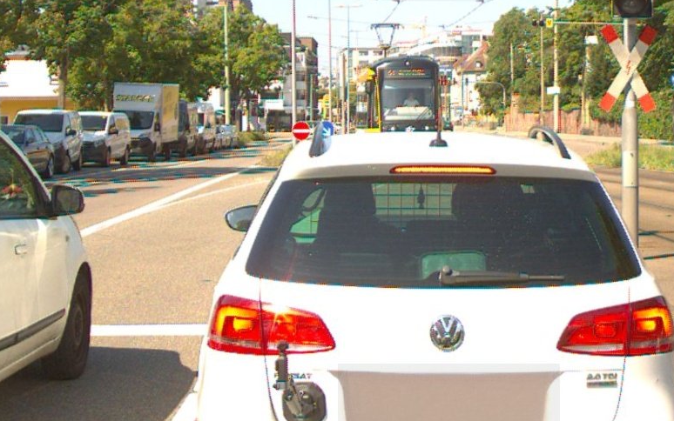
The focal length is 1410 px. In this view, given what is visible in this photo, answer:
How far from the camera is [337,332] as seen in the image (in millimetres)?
4753

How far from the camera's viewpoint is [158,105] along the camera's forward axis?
194ft

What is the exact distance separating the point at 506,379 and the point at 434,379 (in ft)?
0.74

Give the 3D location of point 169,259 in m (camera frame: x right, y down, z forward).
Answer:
(-1.82, 0.51, 15.53)

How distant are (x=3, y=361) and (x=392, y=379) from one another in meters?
2.91

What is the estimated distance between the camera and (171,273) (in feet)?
46.2

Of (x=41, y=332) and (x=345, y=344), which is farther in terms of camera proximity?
(x=41, y=332)

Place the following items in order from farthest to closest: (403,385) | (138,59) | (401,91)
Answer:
(138,59) > (401,91) > (403,385)

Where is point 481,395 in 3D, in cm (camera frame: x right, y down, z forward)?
(45, 55, 443)

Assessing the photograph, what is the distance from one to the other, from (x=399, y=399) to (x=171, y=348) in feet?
16.6

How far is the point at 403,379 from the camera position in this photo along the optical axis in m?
4.46

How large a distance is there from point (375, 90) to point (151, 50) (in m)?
20.7

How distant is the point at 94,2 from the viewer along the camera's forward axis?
5548 centimetres

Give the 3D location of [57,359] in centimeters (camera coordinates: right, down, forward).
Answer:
(-159, 81, 820)

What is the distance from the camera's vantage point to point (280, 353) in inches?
178

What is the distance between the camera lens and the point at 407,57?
4947 centimetres

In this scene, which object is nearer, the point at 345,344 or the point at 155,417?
the point at 345,344

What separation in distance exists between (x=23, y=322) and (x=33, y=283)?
0.86ft

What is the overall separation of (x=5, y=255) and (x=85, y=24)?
163ft

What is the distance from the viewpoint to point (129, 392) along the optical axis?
315 inches

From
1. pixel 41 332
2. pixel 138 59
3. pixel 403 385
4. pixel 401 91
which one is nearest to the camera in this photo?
pixel 403 385

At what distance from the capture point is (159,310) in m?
11.4

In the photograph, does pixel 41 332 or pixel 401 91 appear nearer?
pixel 41 332
